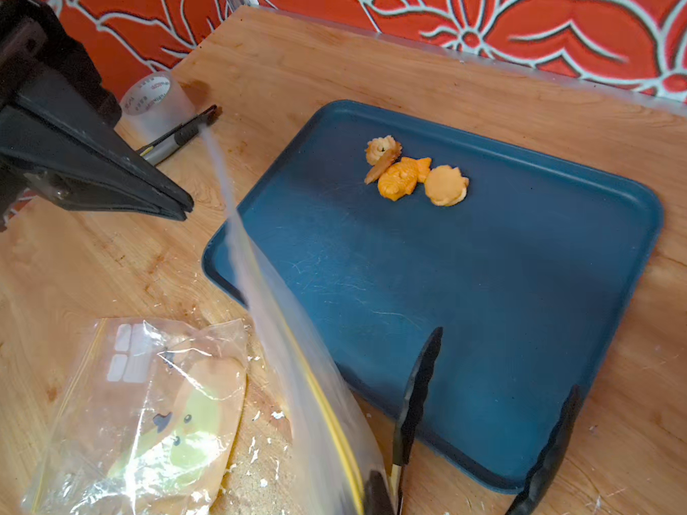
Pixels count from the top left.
Question: Can you estimate how long the blue tray located at (518, 267) is (millimetres)?
Answer: 394 millimeters

Question: How far off is the blue tray located at (518, 267) from whoever took this picture (millimetres)?
Answer: 300 millimeters

Question: Edge to edge, how wide is the blue tray located at (518, 267) (millimetres)?
Answer: 274 millimeters

